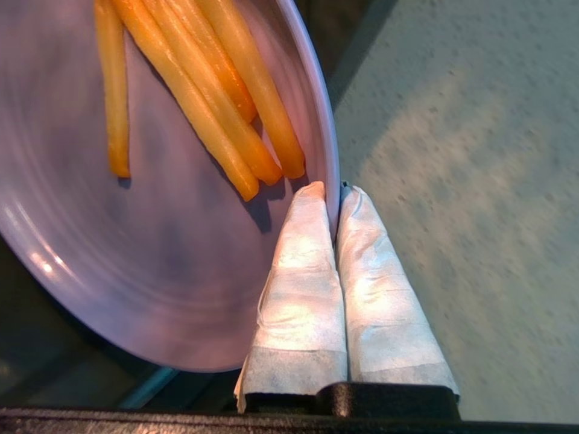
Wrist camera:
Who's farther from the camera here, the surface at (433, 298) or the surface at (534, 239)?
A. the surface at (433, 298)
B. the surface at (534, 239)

A

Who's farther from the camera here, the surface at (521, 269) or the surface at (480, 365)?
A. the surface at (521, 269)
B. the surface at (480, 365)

B

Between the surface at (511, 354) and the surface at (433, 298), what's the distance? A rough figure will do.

0.05 metres

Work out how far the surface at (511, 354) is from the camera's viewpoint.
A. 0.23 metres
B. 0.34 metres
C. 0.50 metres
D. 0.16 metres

A

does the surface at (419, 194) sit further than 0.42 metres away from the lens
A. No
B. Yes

A

